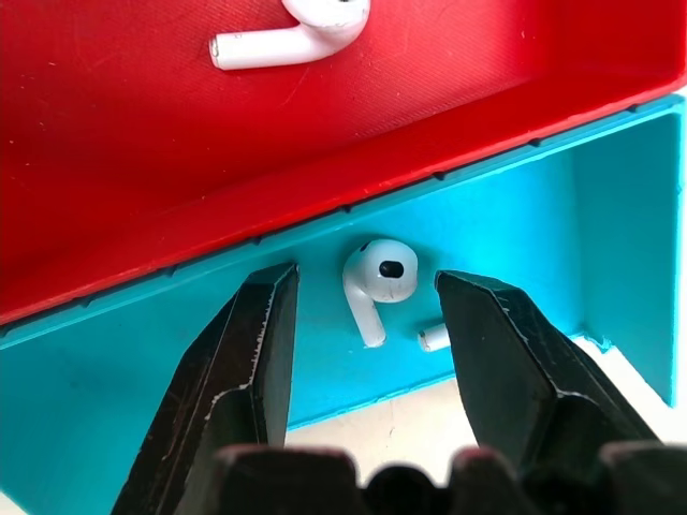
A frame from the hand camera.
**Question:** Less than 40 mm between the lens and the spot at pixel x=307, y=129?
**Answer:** nope

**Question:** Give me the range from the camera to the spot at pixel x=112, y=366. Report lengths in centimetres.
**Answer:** Along the camera's viewing axis, the spot at pixel x=112, y=366 is 11.1 cm out.

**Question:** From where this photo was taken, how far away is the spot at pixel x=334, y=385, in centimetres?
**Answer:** The spot at pixel x=334, y=385 lies at roughly 12.4 cm from the camera.

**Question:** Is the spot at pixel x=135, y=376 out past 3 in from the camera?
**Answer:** yep

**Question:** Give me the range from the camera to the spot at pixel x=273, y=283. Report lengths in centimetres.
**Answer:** The spot at pixel x=273, y=283 has a depth from the camera of 9.3 cm.

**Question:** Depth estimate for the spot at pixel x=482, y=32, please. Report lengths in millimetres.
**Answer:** Relative to the camera, the spot at pixel x=482, y=32 sits at a depth of 91 mm.

